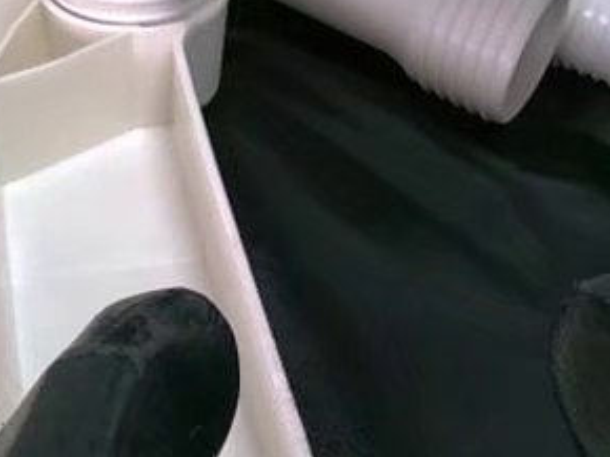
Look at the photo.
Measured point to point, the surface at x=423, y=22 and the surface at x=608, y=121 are 3.5 inches apart.
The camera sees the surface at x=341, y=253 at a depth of 10.4 inches.
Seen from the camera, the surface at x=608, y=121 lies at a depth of 13.0 inches.
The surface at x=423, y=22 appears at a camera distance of 11.6 inches.
